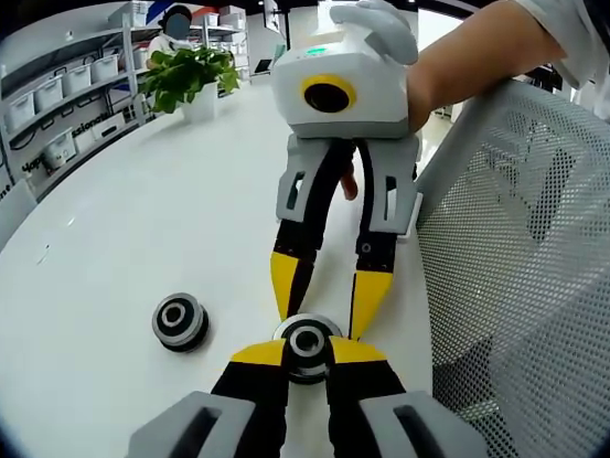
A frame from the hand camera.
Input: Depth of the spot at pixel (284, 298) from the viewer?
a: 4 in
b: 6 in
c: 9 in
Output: b
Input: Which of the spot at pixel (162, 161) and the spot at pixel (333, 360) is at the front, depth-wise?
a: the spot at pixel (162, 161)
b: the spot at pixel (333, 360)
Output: b
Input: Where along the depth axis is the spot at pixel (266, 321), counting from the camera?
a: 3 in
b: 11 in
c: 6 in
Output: c
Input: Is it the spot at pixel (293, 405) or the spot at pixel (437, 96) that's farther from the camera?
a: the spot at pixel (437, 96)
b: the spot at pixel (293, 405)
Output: a
